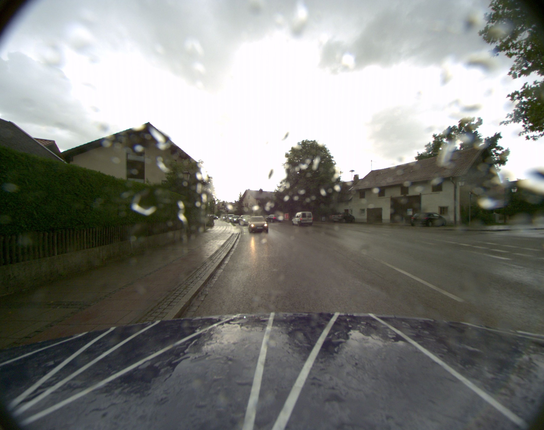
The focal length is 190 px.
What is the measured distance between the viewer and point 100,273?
505cm

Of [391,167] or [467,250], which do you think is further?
[391,167]

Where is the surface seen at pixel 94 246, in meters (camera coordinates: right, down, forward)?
(-4.95, 0.81, 5.31)

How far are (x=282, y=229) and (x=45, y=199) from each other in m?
17.9

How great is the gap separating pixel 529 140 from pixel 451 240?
17.6 ft

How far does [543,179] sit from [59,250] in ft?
233

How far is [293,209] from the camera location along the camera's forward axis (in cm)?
3928

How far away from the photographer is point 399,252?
7853 mm

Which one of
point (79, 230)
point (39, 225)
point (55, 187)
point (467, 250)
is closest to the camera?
point (39, 225)

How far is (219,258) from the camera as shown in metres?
7.05

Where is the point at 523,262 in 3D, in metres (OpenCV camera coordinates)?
(7.67, 1.39, 5.85)

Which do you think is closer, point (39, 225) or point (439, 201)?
point (39, 225)

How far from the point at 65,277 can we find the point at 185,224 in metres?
7.97

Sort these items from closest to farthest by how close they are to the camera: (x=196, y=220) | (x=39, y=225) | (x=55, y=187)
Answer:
(x=39, y=225) < (x=55, y=187) < (x=196, y=220)

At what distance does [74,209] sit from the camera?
15.2 ft

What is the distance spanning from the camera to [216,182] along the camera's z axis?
55.2ft

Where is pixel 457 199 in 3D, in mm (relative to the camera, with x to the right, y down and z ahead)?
(19657, -1839, 20368)

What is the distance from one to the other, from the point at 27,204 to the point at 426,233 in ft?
62.5

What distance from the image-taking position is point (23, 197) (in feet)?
11.9

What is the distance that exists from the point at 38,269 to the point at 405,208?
99.8 ft

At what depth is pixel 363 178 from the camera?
33057 mm

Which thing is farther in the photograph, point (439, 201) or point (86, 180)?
point (439, 201)

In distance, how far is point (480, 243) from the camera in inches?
367
